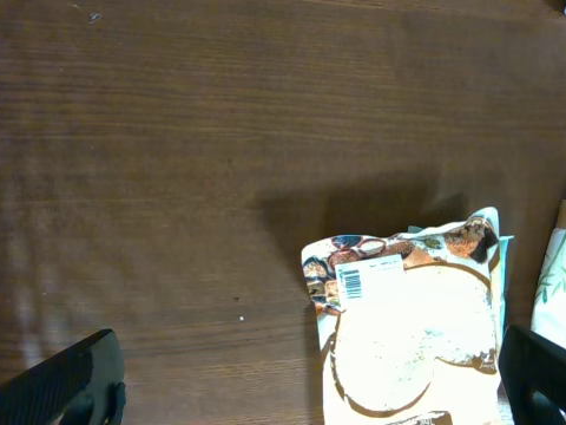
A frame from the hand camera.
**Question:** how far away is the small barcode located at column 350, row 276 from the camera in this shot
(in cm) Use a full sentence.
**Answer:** The small barcode located at column 350, row 276 is at a depth of 27.8 centimeters.

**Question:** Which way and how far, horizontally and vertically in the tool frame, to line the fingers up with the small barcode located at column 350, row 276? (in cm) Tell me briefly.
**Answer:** Move 2.8 centimeters right and 9.0 centimeters down.

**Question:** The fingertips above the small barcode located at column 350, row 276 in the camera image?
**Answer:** No.

